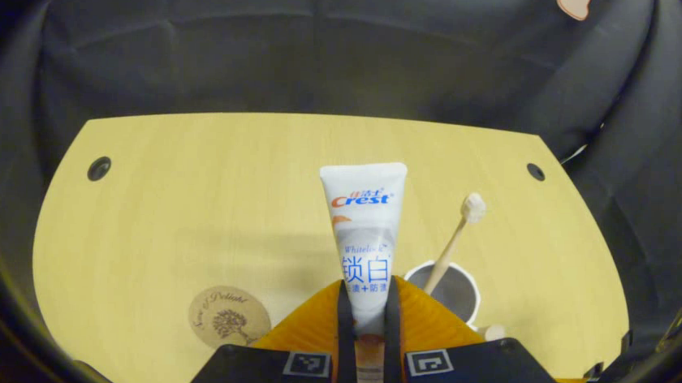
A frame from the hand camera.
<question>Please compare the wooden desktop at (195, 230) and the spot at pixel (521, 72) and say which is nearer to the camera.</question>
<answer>the wooden desktop at (195, 230)</answer>
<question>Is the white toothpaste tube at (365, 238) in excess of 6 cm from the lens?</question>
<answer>yes</answer>
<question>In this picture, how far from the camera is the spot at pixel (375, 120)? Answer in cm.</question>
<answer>52.3 cm</answer>
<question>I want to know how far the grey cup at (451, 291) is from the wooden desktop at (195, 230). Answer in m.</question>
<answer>0.321 m</answer>
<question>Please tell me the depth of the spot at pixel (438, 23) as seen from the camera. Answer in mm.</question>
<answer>392 mm</answer>
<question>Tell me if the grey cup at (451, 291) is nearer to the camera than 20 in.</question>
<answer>yes</answer>
